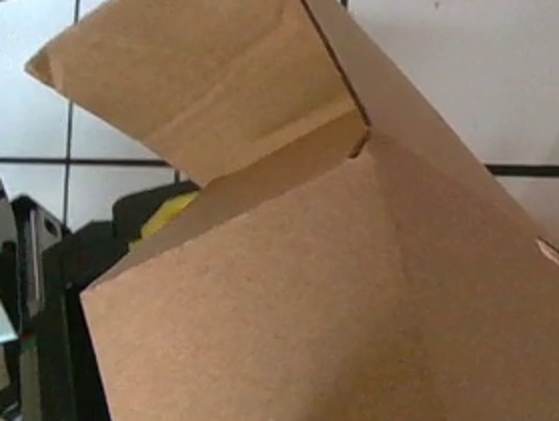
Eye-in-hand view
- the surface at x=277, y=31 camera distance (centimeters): 13.1
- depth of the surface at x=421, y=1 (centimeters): 27.4
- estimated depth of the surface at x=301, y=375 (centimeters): 9.5
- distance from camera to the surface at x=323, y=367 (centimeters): 9.4
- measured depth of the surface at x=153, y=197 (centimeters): 22.4
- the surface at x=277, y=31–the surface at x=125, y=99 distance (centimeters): 3.0
